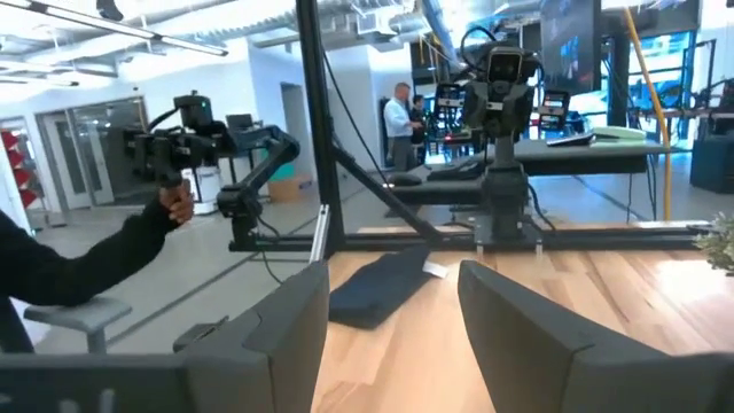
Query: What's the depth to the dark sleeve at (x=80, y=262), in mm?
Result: 767 millimetres
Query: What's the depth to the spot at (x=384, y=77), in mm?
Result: 5173 millimetres
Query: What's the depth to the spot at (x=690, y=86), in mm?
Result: 4253 millimetres
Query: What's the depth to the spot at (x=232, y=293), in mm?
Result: 2866 millimetres
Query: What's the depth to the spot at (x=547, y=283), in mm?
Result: 578 millimetres
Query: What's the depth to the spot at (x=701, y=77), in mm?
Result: 4215 millimetres
